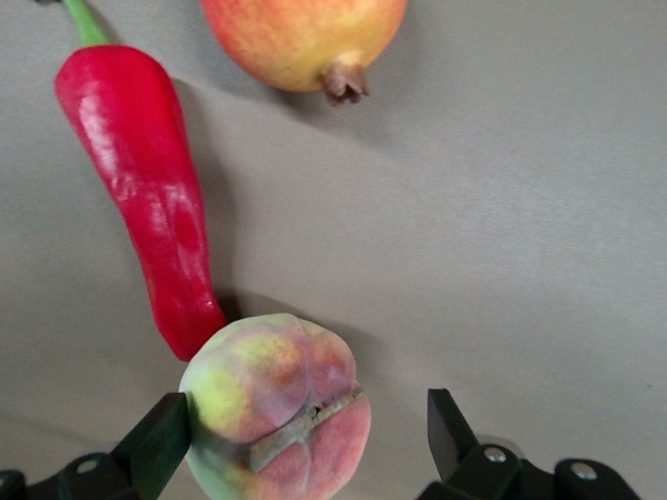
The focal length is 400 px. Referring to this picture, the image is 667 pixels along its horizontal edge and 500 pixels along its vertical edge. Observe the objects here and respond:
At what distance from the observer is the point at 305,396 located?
14.6 cm

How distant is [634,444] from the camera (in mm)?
218

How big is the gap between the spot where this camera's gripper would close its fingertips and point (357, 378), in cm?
4.7

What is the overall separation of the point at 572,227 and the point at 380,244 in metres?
0.097

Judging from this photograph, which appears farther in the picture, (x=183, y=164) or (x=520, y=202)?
(x=520, y=202)

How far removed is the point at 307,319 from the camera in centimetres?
19.9

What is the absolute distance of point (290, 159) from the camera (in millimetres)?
189

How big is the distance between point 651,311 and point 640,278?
20 mm

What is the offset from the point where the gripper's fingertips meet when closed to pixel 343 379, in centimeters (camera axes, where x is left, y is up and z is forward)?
(-1.4, 0.9, -0.5)

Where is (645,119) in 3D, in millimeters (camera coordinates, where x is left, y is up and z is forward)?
(-150, 64, 194)

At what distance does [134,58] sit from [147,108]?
0.067ft

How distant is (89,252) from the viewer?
18.9 cm

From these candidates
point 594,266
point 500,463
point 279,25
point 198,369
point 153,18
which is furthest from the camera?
point 594,266

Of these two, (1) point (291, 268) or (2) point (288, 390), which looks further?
(1) point (291, 268)

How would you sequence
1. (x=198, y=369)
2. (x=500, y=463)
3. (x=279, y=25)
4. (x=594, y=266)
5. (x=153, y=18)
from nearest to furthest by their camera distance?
(x=500, y=463) < (x=279, y=25) < (x=198, y=369) < (x=153, y=18) < (x=594, y=266)

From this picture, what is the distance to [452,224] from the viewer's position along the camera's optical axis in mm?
197

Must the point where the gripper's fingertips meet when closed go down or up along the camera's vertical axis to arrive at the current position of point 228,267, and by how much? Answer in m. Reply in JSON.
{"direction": "up", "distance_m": 0.052}

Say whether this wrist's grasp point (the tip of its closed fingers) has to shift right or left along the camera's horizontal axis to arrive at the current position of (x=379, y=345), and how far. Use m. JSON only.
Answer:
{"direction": "right", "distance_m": 0.033}

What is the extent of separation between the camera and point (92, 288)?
0.191 m

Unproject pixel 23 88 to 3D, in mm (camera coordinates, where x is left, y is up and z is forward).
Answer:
(140, 73, 179)

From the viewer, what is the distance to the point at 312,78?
0.148 m

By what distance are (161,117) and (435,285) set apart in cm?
14.3

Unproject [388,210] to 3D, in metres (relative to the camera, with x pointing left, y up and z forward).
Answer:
(-0.025, 0.020, 0.194)

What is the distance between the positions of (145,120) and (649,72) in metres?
0.228

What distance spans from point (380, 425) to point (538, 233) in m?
0.126

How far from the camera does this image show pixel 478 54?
0.187 meters

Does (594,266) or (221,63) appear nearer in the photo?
(221,63)
